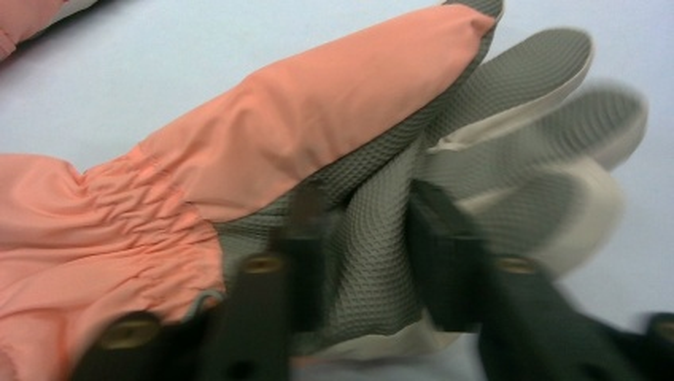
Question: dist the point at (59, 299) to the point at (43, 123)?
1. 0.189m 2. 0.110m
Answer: 2. 0.110m

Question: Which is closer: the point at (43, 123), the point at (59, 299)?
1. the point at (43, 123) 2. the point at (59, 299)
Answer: 2. the point at (59, 299)

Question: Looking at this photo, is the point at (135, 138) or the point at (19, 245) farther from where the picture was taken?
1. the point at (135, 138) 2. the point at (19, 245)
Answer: 1. the point at (135, 138)

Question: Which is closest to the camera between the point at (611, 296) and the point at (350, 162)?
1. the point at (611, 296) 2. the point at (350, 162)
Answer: 2. the point at (350, 162)

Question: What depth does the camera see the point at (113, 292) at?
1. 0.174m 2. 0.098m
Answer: 2. 0.098m

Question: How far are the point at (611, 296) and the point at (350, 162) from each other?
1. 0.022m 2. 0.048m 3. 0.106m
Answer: 3. 0.106m

